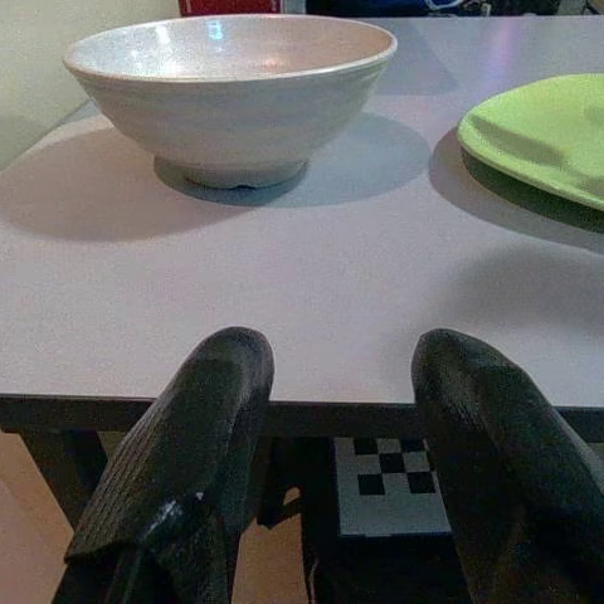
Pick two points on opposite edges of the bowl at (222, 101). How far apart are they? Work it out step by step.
True size ≈ 12.5 cm
Opposite edges: (93, 101), (365, 101)
Apparent size = 365 - 93 = 272 px
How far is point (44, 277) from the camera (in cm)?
22.3
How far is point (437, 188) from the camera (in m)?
0.283
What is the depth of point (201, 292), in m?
0.212
